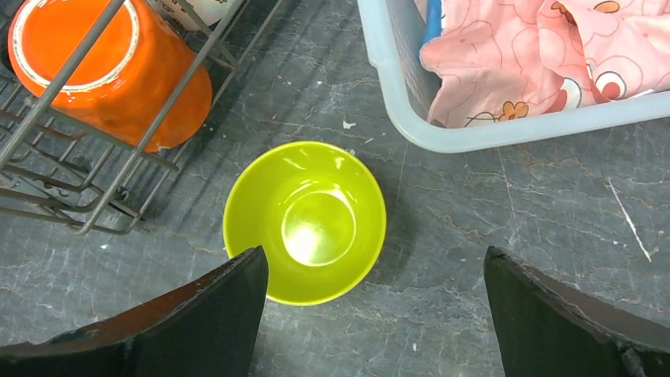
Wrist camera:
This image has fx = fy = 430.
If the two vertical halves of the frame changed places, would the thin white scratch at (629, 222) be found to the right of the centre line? No
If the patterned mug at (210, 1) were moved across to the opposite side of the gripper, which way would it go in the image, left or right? Right
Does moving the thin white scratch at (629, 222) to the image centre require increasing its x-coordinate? No
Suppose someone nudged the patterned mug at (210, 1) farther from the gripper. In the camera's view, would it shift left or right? Left
